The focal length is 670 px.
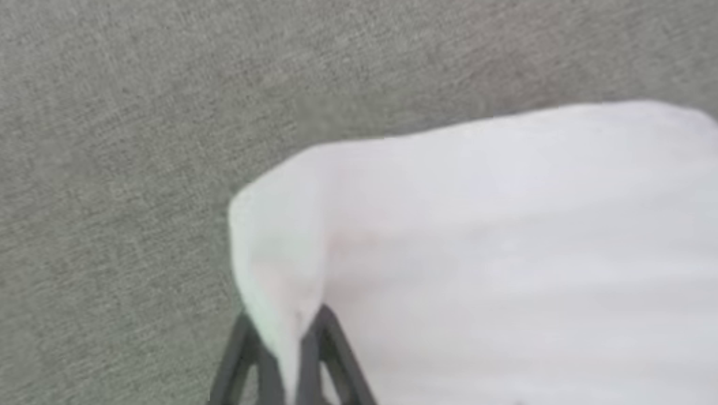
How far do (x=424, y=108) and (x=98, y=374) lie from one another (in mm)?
117

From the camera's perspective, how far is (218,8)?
191 mm

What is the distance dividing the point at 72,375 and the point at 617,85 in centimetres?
17.1

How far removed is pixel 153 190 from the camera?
184 millimetres

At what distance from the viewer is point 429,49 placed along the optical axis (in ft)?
0.63

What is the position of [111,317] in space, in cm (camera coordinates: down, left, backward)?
(3.2, 6.9, -17.9)

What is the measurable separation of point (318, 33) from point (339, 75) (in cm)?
1.4

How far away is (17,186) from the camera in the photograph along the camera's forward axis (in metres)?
0.18

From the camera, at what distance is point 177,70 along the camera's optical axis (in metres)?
0.19

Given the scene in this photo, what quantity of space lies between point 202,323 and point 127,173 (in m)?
0.05

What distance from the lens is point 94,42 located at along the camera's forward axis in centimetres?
18.8

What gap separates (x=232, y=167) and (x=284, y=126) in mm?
19

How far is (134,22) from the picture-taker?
18.9 cm

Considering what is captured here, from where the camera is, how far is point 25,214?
0.18m

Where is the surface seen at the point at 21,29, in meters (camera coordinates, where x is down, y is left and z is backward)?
(-0.051, 0.099, -0.188)

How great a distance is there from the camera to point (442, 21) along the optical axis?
0.19 metres

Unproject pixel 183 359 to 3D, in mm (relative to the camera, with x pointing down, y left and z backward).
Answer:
(43, 48, -179)
